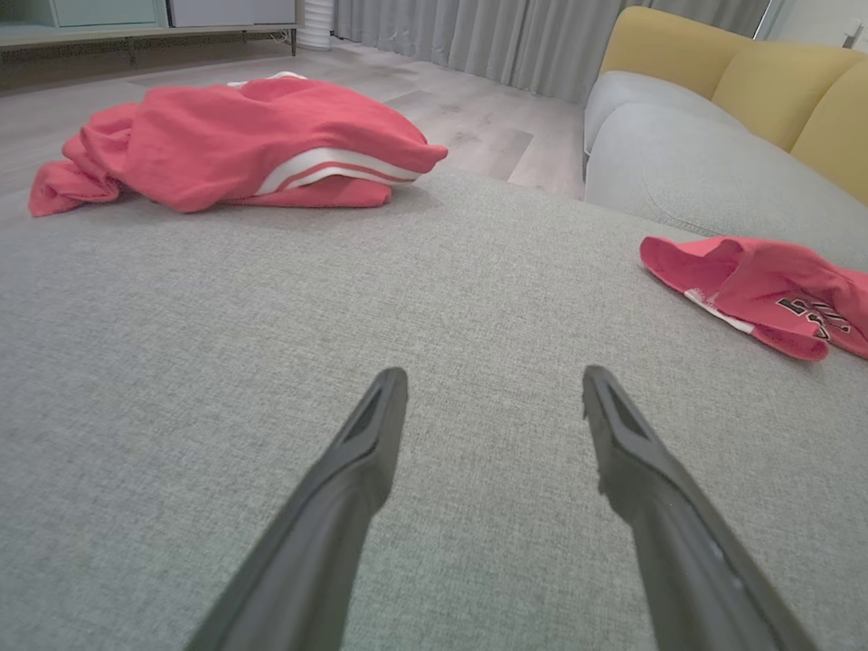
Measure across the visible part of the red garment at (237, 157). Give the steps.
Real size ≈ 6.9 cm
Opposite edges: (235, 87), (239, 202)
Size in the image = √((239 - 235)² + (202 - 87)²) = 115 px
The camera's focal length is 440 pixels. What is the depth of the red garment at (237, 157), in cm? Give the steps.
Depth = focal length · real size / size in the image = 440 · 6.9 / 115 = 26.4 cm
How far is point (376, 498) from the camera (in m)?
0.081
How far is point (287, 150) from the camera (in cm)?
26.0
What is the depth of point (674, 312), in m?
0.274
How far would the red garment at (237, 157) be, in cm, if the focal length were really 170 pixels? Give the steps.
Depth = focal length · real size / size in the image = 170 · 6.9 / 115 = 10.2 cm
